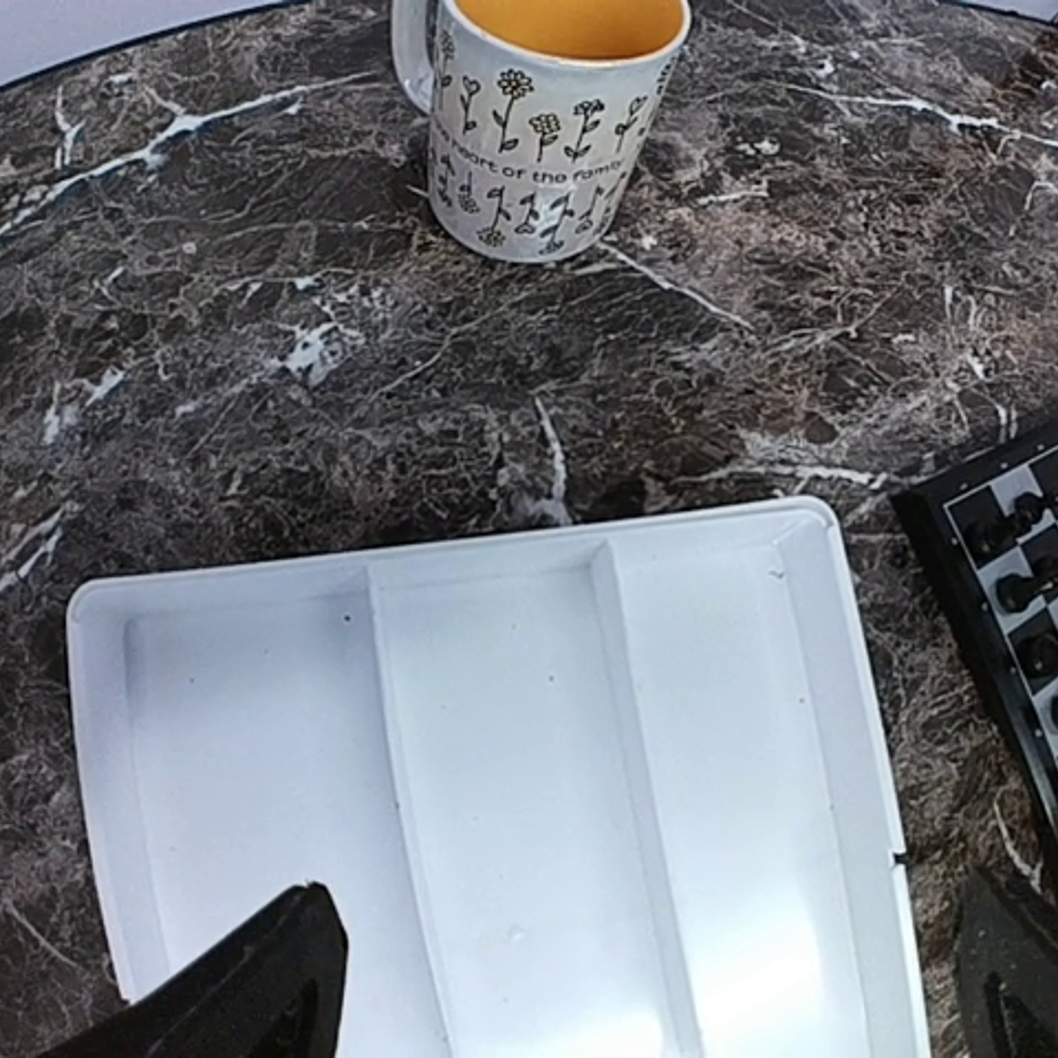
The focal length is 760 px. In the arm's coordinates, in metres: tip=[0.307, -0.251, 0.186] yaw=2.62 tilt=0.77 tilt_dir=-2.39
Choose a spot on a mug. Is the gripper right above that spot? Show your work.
Mug: pixel (536, 89)
Going straight down, the gripper lands at: (519, 833)
Error right in the image ≈ -0.016 m (as if seen from straight overhead; perspective puts the point's pixel right of the landing spot)
Error up in the image ≈ 0.225 m
Image right, in the arm's axes = (cos(yaw), sin(yaw)) = (cos(2.62), sin(2.62)) = (-0.867, 0.498)
Image up, in the arm's axes = (-sin(yaw), cos(yaw)) = (-0.498, -0.867)
Move = error right · image right + error up · image up = -0.016 · (-0.867, 0.498) + 0.225 · (-0.498, -0.867) = (-0.098, -0.203) m
New position = tip + move = (0.307, -0.251) + (-0.098, -0.203) = (0.209, -0.454) m
Distance to move = √((-0.098)² + (-0.203)²) = 0.225 m
Lined up (within 0.02 m)? 0.225 ≥ 0.02, so no
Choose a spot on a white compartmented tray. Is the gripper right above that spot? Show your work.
White compartmented tray: pixel (576, 772)
Going straight down, the gripper lands at: (519, 833)
Error right in the image ≈ 0.021 m
Error up in the image ≈ 0.022 m
Image right, in the arm's axes = (cos(yaw), sin(yaw)) = (cos(2.62), sin(2.62)) = (-0.867, 0.498)
Image up, in the arm's axes = (-sin(yaw), cos(yaw)) = (-0.498, -0.867)
Move = error right · image right + error up · image up = 0.021 · (-0.867, 0.498) + 0.022 · (-0.498, -0.867) = (-0.029, -0.009) m
New position = tip + move = (0.307, -0.251) + (-0.029, -0.009) = (0.278, -0.260) m
Distance to move = √((-0.029)² + (-0.009)²) = 0.030 m
Lined up (within 0.02 m)? 0.030 ≥ 0.02, so no
